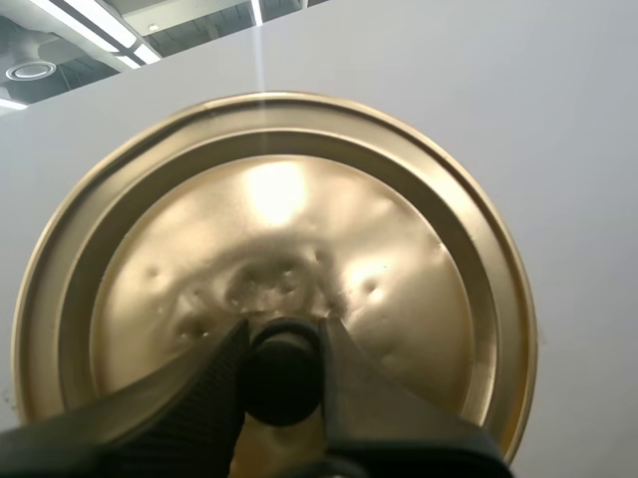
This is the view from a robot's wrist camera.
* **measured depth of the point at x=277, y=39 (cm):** 29.0
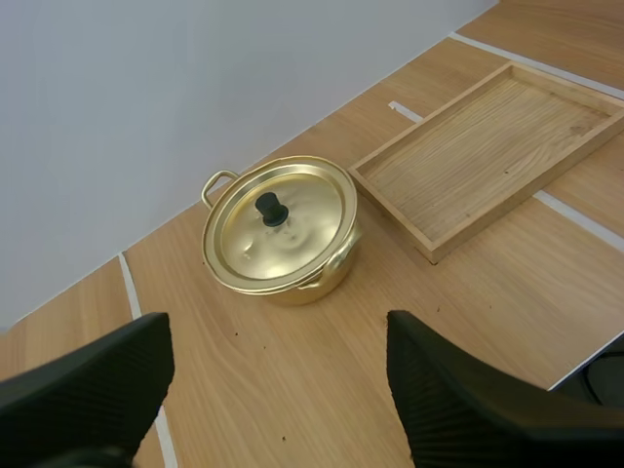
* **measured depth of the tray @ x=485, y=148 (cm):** 43.2
